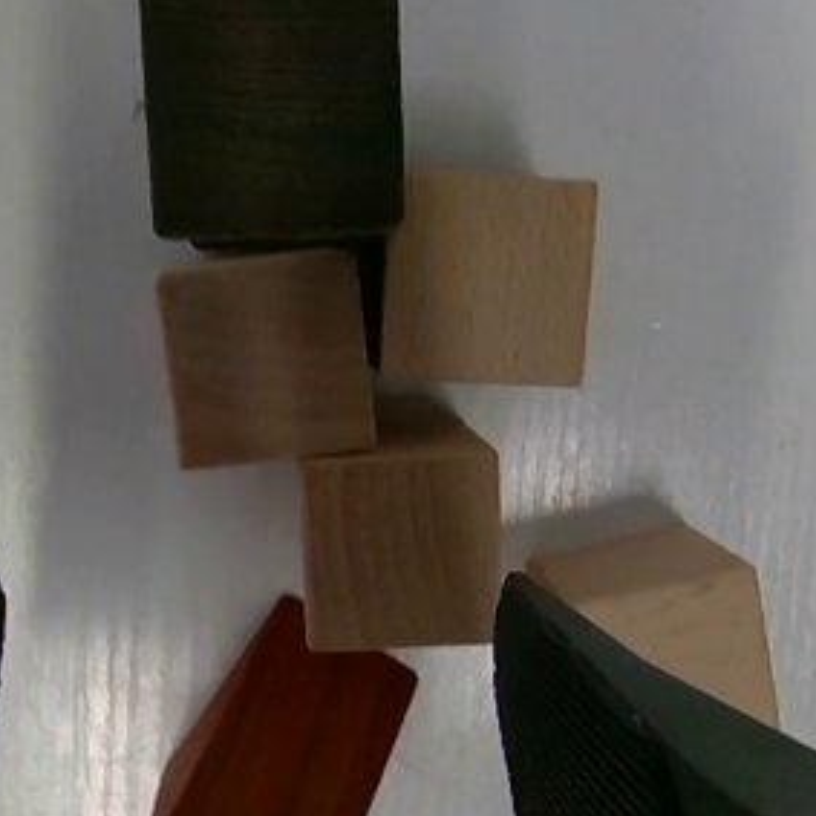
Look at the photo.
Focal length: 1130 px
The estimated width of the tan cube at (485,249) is 2.9 cm.
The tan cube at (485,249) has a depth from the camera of 16.1 cm.
